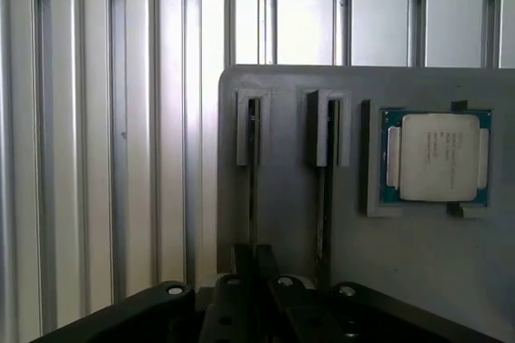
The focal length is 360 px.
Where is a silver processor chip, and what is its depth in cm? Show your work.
Location: (439, 151)
Edge pixels: (439, 114), (439, 201)
Apparent span = 201 - 114 = 87 px
Actual span ≈ 4.3 cm
Depth = focal length · actual span / apparent span = 360 · 4.3 / 87 = 17.8 cm
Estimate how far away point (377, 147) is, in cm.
18.0
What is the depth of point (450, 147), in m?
0.174
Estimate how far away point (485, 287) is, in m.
0.191
